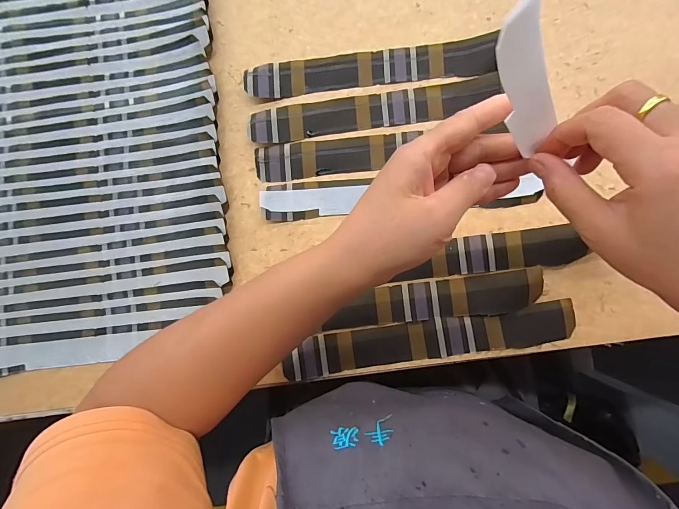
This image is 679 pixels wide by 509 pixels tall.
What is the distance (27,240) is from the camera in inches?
14.26

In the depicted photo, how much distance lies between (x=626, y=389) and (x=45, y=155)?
109.7cm

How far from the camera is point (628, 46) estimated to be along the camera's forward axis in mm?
324

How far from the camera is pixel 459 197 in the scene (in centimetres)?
18.8

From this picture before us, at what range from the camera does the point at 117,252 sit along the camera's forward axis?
1.152ft

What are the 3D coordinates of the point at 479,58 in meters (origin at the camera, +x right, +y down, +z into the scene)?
(0.134, -0.187, 0.336)

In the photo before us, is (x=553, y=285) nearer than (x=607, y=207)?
No

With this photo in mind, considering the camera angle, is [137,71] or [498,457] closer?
[498,457]

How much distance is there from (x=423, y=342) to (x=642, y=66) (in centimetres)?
32.1

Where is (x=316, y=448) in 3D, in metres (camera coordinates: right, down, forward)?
(-0.013, 0.115, 0.209)

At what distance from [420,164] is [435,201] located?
0.076 ft

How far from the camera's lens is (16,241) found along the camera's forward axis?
36.1cm

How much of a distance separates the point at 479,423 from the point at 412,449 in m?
0.058

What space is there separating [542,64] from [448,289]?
0.204 metres

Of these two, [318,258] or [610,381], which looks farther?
[610,381]

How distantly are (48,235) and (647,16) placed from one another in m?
0.611

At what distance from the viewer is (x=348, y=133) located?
1.134ft

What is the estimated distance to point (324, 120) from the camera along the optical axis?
34.6 cm

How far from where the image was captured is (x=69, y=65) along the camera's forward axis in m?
0.363

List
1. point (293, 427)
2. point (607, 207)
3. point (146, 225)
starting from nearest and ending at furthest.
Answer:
point (607, 207) < point (293, 427) < point (146, 225)

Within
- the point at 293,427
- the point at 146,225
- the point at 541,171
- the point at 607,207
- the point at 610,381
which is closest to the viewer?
the point at 607,207

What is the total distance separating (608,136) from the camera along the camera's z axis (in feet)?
0.554

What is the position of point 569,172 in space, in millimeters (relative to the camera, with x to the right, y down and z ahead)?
(126, -45, 193)
